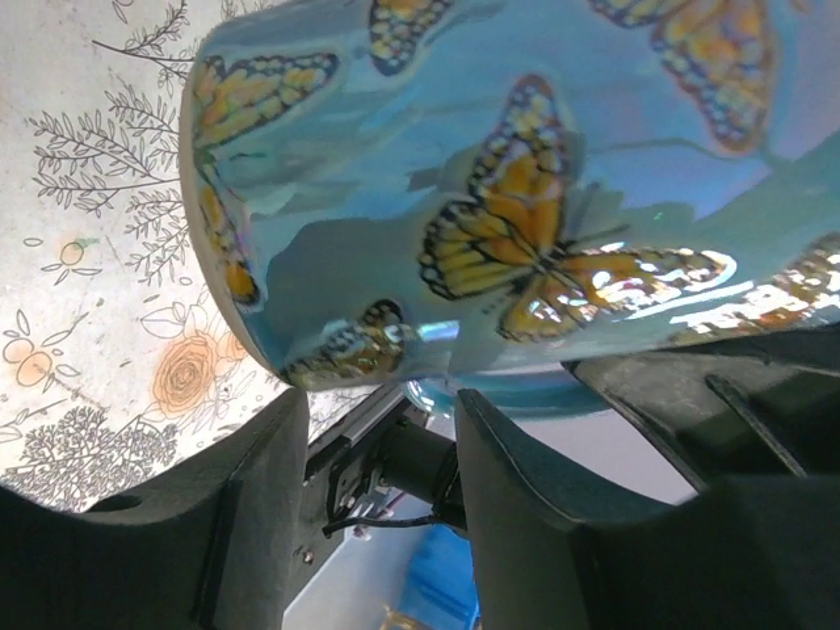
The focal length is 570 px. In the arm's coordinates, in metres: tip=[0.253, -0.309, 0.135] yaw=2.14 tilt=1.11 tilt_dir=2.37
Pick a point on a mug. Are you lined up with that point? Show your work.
Mug: pixel (503, 184)
Spot straight below the gripper: (66, 273)
Gap right in the image: about -0.016 m, after correcting for the viewing angle (in raw pixels, the point is right of the landing spot)
Gap up in the image: about 0.071 m
Image right, in the arm's axes = (cos(yaw), sin(yaw)) = (cos(2.14), sin(2.14)) = (-0.539, 0.842)
Image up, in the arm's axes = (-sin(yaw), cos(yaw)) = (-0.842, -0.539)
Move = gap right * image right + gap up * image up = -0.016 * (-0.539, 0.842) + 0.071 * (-0.842, -0.539) = (-0.051, -0.052) m
Goal = tip + move = (0.253, -0.309) + (-0.051, -0.052) = (0.202, -0.361) m
Distance to move = sqrt((-0.051)^2 + (-0.052)^2) = 0.073 m
Lined up (within 0.02 m)? 0.073 >= 0.02, so no
